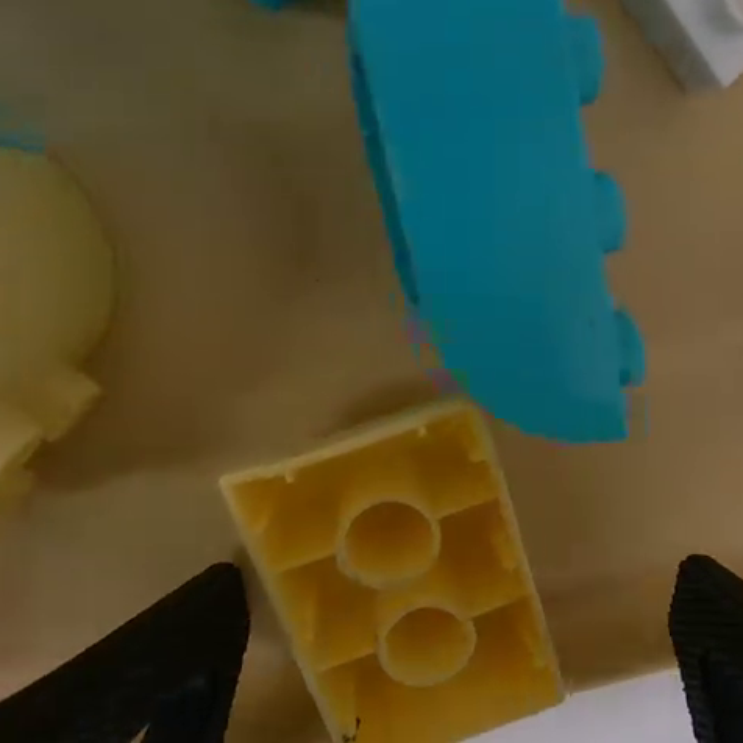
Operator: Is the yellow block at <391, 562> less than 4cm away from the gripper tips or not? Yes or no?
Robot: yes
